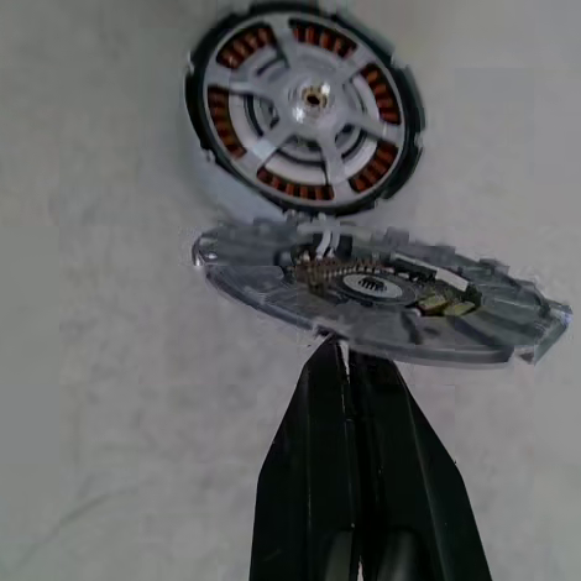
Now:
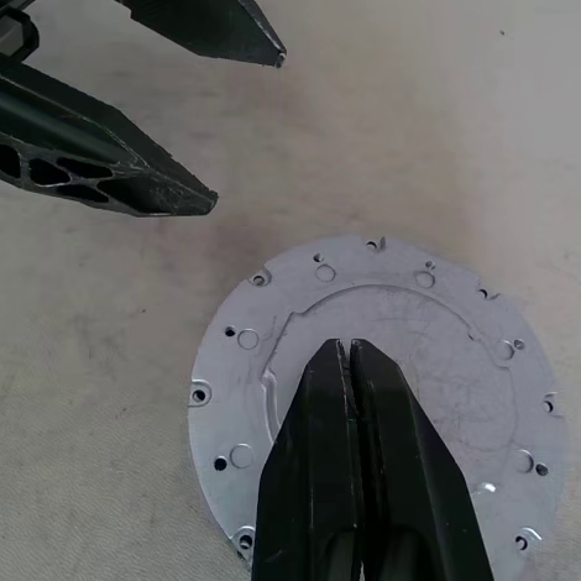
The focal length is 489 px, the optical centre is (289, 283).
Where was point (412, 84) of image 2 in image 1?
out of view
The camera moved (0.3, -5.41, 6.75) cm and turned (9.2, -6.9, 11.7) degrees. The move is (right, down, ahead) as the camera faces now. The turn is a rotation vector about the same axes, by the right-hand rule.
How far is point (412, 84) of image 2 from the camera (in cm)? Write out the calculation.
In image 1: out of view, so can't triangulate
Depth: about 20.3 cm
